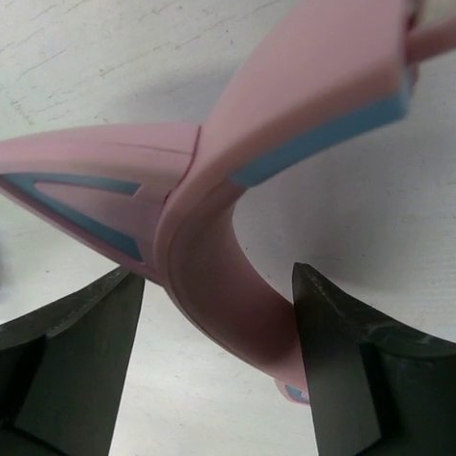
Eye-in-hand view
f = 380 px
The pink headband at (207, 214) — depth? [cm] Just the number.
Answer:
8.8
